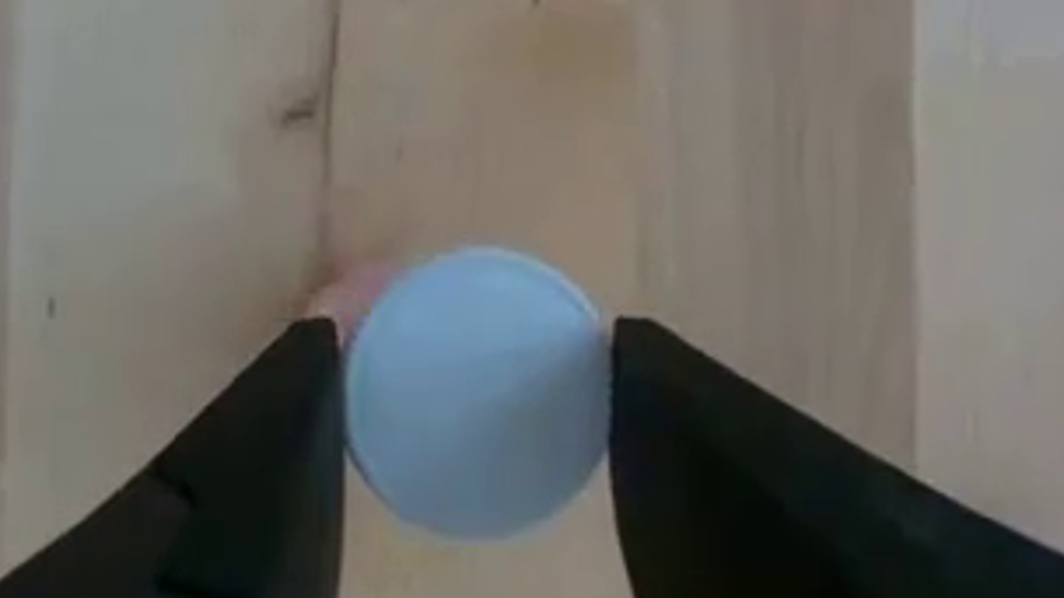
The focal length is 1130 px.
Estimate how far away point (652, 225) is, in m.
0.17
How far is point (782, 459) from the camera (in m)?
0.07
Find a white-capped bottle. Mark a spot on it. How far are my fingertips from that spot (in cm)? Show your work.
Where the fingertips would meet: at (510, 386), depth ~ 10.9 cm
White-capped bottle: at (474, 389), depth ~ 9.8 cm
Forward = object depth - fingertip depth = 9.8 - 10.9 = -1.1 cm
Right of the fingertips ~ -0.4 cm
Down from the fingertips ~ -0.2 cm
Total distance = sqrt(forward**2 + right**2 + down**2) = sqrt((-1.1)**2 + (-0.4)**2 + (-0.2)**2) = 1.2 cm
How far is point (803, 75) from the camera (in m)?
0.17
